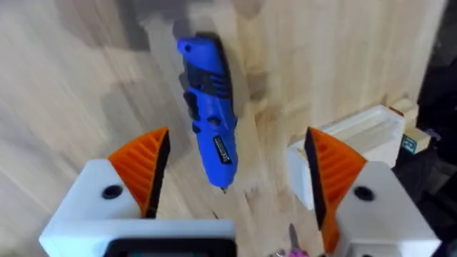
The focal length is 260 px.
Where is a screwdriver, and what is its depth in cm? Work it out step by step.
Location: (208, 107)
Opposite edges: (190, 114), (232, 108)
Size in pixels = √((232 − 190)² + (114 − 108)²) = 42 px
Real size ≈ 4.7 cm
Depth = focal length × real size ÷ size in pixels = 260 × 4.7 ÷ 42 = 29.1 cm
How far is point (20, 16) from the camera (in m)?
0.211
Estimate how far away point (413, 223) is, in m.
0.102
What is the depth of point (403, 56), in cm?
40.7
